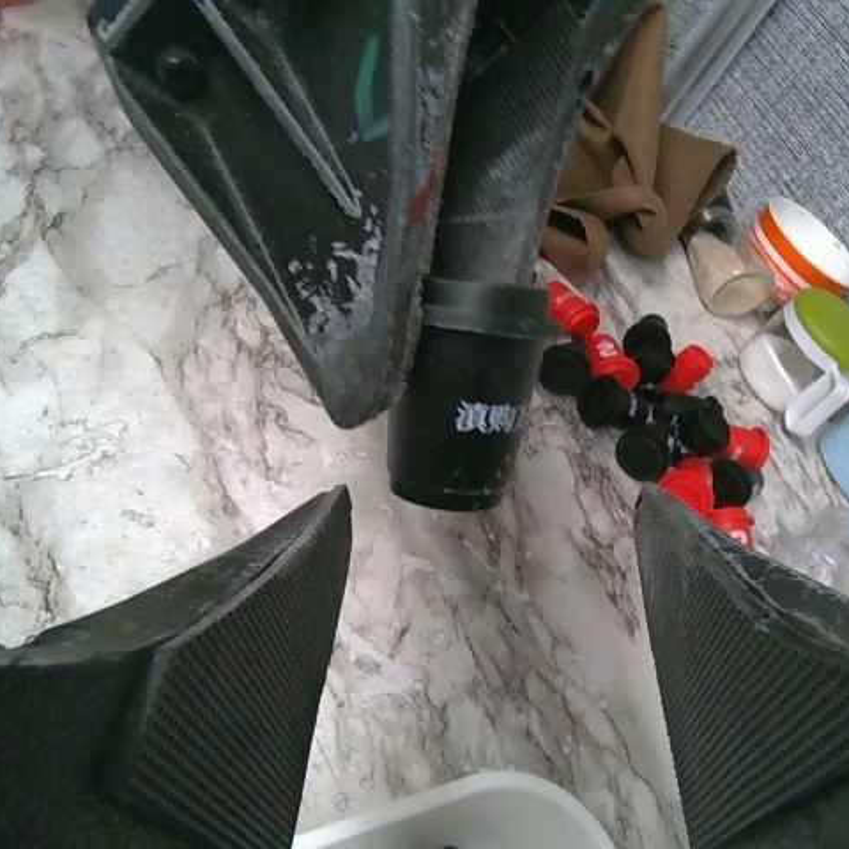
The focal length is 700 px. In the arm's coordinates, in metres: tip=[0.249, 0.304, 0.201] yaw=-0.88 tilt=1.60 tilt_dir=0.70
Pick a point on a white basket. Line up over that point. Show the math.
White basket: pixel (490, 809)
Where the gripper would land: (477, 512)
Error right in the image ≈ 0.076 m
Error up in the image ≈ -0.021 m
Image right, in the arm's axes = (cos(yaw), sin(yaw)) = (cos(-0.88), sin(-0.88)) = (0.637, -0.771)
Image up, in the arm's axes = (-sin(yaw), cos(yaw)) = (0.771, 0.637)
Move = error right × image right + error up × image up = 0.076 × (0.637, -0.771) + (-0.021) × (0.771, 0.637) = (0.032, -0.072) m
New position = tip + move = (0.249, 0.304) + (0.032, -0.072) = (0.281, 0.232) m
Length of the move = √(0.032² + (-0.072)²) = 0.079 m
Lined up before moving (within 0.02 m)? 0.079 ≥ 0.02, so no
